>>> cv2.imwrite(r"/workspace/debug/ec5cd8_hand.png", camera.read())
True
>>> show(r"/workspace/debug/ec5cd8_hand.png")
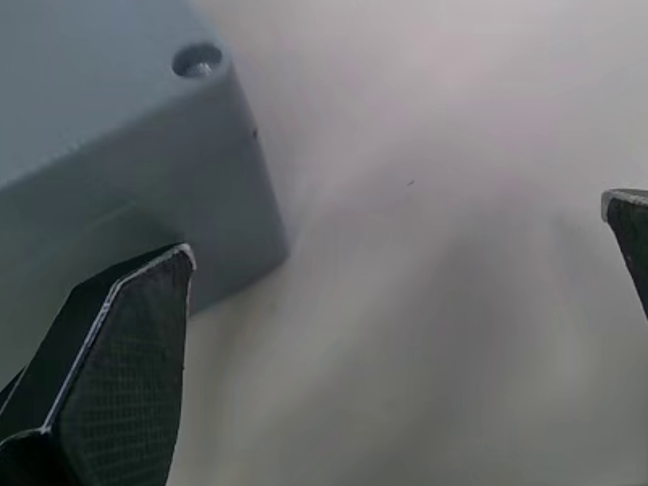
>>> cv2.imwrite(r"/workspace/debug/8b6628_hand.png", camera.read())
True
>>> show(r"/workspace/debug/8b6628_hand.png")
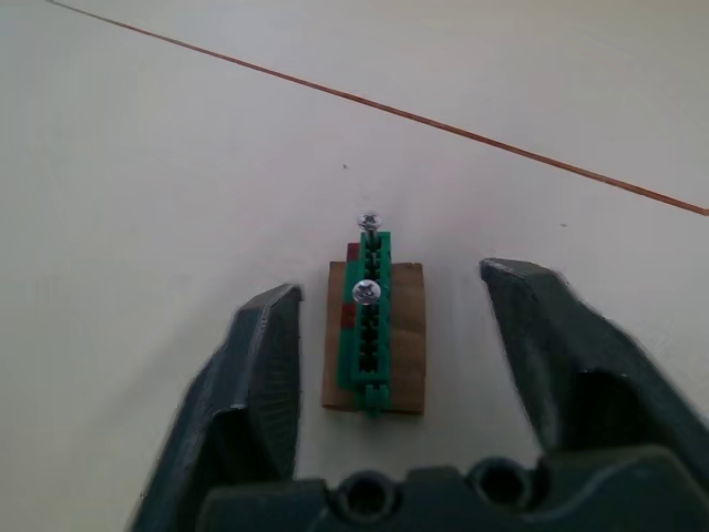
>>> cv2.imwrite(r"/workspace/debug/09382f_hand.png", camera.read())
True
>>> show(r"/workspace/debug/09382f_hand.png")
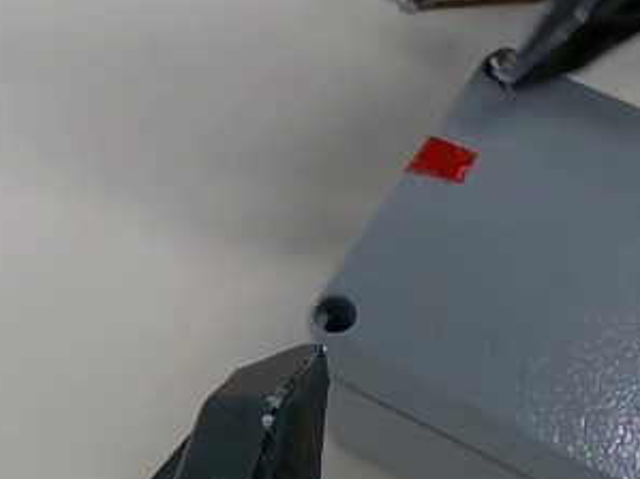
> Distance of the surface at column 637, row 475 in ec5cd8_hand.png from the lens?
10.4 centimeters
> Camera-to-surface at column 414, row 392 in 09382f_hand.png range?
14.3 centimeters
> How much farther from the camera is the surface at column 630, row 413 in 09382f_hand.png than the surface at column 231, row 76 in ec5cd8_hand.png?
5.0 centimeters
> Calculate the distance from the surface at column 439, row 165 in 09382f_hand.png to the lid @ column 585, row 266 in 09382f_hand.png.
3.5 centimeters
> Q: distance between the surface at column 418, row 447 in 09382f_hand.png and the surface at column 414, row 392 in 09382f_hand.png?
2.3 centimeters
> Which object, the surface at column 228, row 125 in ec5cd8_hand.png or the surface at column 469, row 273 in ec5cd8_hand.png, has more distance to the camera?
the surface at column 469, row 273 in ec5cd8_hand.png
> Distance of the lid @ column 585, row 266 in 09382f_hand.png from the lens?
15.1 centimeters
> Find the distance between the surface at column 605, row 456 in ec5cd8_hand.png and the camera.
10.6 centimeters
